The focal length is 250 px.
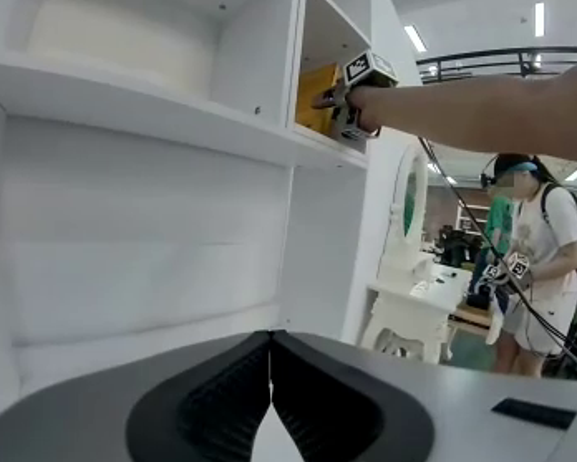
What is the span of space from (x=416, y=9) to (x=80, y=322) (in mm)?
5842

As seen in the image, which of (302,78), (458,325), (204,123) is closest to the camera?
(204,123)

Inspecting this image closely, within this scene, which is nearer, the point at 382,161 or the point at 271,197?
the point at 271,197

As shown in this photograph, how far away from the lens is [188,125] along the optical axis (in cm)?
34.2

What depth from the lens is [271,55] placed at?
1.223 feet

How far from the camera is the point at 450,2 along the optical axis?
299.1cm

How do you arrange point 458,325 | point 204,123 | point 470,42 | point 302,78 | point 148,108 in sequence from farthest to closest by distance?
point 470,42, point 458,325, point 302,78, point 204,123, point 148,108

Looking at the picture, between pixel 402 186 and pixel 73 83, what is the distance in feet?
5.230

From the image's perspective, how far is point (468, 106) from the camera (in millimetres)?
295

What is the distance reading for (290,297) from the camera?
76.9 cm

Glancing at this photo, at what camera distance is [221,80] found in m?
0.477

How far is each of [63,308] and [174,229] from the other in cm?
28.5

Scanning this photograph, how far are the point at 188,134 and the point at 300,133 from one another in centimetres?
20.6

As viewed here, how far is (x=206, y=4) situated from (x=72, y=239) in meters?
0.574

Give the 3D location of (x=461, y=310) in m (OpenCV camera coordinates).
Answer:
(0.898, 0.422, 1.162)

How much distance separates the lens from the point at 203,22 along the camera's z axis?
448 millimetres

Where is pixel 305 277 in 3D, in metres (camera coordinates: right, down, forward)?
(0.051, 0.136, 0.729)

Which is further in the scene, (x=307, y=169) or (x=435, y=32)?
(x=435, y=32)

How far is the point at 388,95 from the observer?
15.52 inches

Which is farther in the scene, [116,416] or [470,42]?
[470,42]

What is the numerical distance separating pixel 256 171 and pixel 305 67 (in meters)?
0.371

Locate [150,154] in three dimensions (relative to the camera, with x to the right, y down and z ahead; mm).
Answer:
(-282, -154, 451)

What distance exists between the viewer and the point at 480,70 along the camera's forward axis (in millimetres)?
3047
